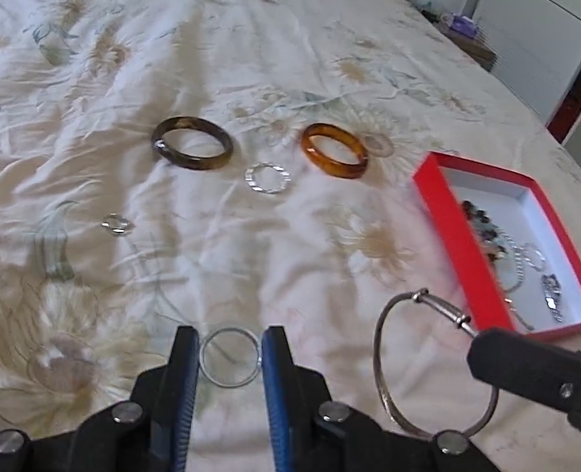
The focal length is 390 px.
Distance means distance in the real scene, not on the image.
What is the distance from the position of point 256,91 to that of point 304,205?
18.3cm

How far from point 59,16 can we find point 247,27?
31.2 cm

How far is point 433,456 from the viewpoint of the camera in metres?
0.067

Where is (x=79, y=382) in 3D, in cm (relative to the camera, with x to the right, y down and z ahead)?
(-11.9, 8.7, 19.2)

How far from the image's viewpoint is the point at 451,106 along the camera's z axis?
0.592 m

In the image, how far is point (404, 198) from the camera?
391 millimetres

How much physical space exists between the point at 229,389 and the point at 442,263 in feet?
0.749

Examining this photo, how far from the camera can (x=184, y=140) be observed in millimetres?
356

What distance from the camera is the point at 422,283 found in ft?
1.069

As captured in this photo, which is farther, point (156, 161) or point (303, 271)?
point (156, 161)

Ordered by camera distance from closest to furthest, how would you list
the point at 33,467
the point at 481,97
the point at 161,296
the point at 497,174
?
the point at 33,467 < the point at 161,296 < the point at 497,174 < the point at 481,97

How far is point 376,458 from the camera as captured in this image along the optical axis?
0.066 metres

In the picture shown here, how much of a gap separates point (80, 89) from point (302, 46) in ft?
1.192

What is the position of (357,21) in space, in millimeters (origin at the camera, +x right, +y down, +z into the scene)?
(173, -502, 823)

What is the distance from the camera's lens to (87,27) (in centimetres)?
47.9

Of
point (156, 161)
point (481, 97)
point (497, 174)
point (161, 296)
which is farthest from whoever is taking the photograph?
point (481, 97)

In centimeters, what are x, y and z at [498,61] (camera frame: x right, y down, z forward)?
(108.9, -86.1, 165.0)

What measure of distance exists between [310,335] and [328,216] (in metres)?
0.121

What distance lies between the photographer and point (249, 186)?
0.344m

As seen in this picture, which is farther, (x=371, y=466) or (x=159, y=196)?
(x=159, y=196)

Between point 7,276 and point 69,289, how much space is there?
0.142 feet

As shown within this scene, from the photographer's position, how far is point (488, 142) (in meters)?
0.532

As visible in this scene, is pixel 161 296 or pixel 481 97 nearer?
pixel 161 296
